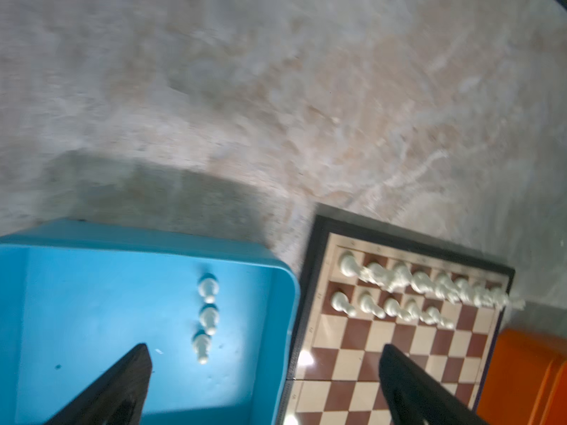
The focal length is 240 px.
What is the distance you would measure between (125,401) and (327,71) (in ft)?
0.810

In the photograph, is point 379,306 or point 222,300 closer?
point 222,300

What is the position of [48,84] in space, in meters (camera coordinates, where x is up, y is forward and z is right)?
(0.080, 0.149, -0.158)

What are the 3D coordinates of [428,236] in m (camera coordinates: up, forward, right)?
(-0.026, 0.287, 0.164)

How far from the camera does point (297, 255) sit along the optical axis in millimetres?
230

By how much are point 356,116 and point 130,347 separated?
275mm

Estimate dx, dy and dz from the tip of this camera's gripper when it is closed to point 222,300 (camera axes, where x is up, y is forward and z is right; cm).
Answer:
(-2.0, 11.3, -4.6)

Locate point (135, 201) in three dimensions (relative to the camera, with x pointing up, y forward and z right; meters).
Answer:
(0.008, 0.175, -0.114)

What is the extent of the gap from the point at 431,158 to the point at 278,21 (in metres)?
0.203

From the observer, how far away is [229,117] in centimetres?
19.4

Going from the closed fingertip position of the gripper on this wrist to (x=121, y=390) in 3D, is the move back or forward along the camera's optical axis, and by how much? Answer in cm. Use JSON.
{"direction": "back", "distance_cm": 2.3}

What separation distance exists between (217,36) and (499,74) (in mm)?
317

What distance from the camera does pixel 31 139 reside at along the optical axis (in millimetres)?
149

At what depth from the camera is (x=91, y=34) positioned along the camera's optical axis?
156mm

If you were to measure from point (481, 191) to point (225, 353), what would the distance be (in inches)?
13.28

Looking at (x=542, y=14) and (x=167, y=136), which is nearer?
(x=167, y=136)

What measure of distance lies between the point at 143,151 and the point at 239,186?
0.077m

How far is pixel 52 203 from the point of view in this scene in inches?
6.15

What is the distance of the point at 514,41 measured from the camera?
0.983ft

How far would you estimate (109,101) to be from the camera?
0.163m

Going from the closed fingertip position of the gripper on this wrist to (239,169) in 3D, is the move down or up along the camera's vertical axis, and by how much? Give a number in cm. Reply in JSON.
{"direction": "up", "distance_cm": 8.7}

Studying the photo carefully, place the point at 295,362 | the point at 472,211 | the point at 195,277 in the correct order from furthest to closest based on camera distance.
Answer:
the point at 472,211, the point at 295,362, the point at 195,277

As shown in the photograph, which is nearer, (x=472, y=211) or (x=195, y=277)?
(x=195, y=277)

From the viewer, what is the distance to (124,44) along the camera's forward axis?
163 millimetres

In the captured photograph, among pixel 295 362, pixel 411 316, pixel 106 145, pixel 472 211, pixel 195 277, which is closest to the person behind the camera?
pixel 106 145

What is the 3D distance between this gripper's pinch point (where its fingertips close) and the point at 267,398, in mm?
132

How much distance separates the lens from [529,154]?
1.093 ft
